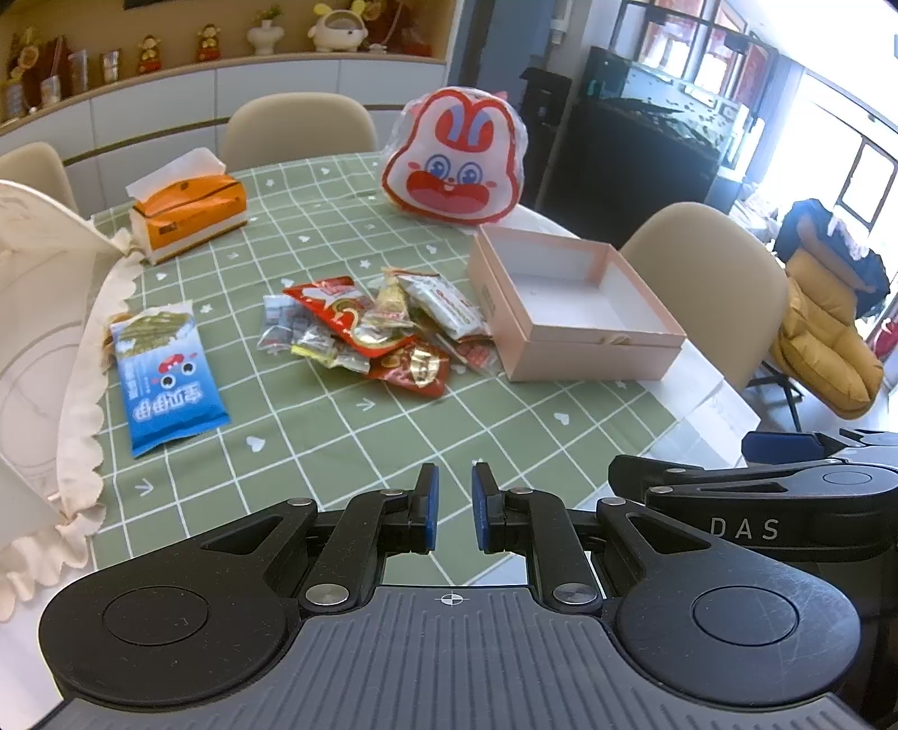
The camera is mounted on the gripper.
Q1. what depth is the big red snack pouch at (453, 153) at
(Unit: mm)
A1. 542

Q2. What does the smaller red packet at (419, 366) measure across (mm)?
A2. 58

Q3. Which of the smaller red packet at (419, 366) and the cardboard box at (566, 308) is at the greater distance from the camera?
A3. cardboard box

